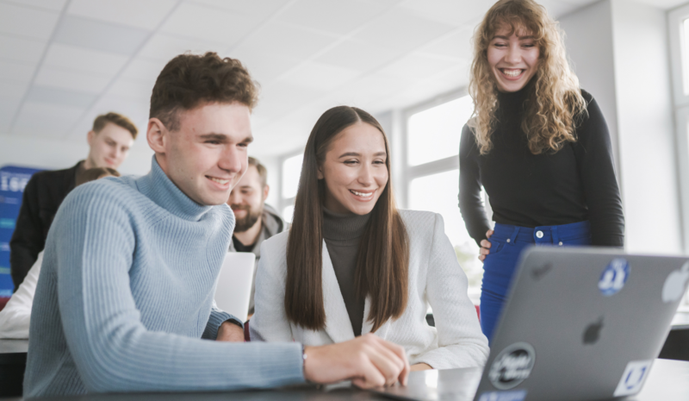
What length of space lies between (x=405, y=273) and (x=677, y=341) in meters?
0.91

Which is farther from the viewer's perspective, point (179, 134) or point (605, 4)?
point (605, 4)

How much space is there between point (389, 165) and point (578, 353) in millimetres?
991

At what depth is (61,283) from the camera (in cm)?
82

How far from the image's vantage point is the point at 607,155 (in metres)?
1.61

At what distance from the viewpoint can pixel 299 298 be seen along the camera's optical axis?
133 cm

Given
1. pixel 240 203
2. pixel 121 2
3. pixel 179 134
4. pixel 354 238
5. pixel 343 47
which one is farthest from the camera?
pixel 343 47

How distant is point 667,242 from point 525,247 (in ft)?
8.65

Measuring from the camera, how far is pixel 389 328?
1329 millimetres

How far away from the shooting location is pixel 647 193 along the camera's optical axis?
12.0ft

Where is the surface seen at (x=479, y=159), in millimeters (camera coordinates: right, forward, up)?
(458, 1855, 138)

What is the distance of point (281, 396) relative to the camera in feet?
2.18

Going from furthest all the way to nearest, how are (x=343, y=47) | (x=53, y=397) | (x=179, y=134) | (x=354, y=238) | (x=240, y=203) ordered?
(x=343, y=47) → (x=240, y=203) → (x=354, y=238) → (x=179, y=134) → (x=53, y=397)

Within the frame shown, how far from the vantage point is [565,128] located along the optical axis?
1648 millimetres

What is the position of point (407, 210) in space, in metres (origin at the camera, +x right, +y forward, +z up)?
(0.18, 1.56, -0.03)

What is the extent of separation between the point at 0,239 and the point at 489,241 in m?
6.93

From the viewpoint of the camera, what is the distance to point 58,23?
13.3 feet

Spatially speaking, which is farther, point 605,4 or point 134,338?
point 605,4

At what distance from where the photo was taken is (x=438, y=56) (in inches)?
184

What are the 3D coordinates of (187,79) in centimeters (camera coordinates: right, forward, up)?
(-30, 105, 23)

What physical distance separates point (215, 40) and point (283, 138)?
126 inches

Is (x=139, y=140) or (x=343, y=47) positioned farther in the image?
(x=139, y=140)

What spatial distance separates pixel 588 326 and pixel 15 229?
3059 mm
